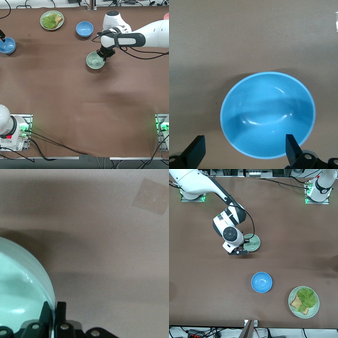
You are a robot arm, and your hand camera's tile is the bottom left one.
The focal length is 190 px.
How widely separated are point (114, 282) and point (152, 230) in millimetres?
65

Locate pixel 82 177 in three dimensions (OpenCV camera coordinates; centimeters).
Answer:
(-0.2, -6.4, 15.5)

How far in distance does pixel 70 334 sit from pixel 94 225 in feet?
0.321

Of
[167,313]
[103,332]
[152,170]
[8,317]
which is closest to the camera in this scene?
[103,332]

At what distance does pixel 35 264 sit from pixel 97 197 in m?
0.078

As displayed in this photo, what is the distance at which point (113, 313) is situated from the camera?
8.65 inches

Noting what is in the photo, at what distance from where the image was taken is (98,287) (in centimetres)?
20.4

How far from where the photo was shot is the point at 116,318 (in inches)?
8.79

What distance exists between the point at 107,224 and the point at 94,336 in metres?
0.100

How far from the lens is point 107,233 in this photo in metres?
0.177

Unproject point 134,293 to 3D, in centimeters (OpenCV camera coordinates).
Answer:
(5.3, 4.3, 20.8)

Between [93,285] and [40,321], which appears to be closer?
[40,321]

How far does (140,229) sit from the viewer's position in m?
0.176

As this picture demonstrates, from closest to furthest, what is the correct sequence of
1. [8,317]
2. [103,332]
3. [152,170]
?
[103,332] < [152,170] < [8,317]

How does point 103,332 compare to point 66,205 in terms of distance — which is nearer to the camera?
point 103,332

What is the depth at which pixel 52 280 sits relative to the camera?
7.82 inches

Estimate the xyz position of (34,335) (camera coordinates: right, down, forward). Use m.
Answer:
(-0.029, 0.048, 0.108)

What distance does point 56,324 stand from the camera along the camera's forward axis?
124 mm

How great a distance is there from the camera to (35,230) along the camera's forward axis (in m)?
0.174

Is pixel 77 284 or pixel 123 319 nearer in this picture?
pixel 77 284

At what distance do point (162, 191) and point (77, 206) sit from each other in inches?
2.88

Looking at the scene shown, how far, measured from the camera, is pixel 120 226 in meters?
0.175

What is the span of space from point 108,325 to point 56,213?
0.477 ft
